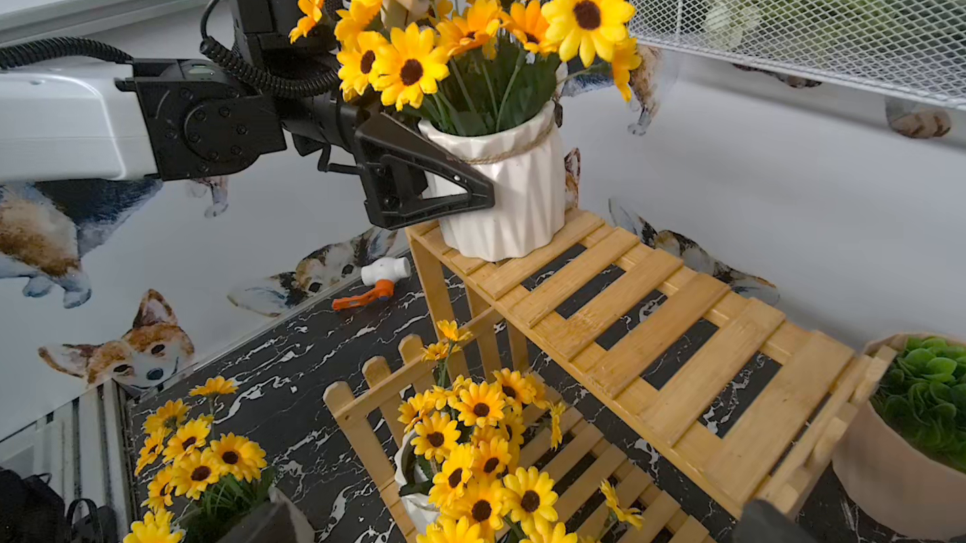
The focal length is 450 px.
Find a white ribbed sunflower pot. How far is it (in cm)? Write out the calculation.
Position in the image: (514, 156)
Opposite edges: (490, 136), (511, 257)
Apparent size = √((511 − 490)² + (257 − 136)²) = 123 px
Physical size ≈ 7.5 cm
Distance from the camera = focal length × physical size ÷ apparent size = 450 × 7.5 ÷ 123 = 27.4 cm
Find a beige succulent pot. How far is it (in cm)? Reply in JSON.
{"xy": [934, 504], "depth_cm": 35.0}
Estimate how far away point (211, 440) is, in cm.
39.1
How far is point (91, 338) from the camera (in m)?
0.617
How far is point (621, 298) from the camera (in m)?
0.258
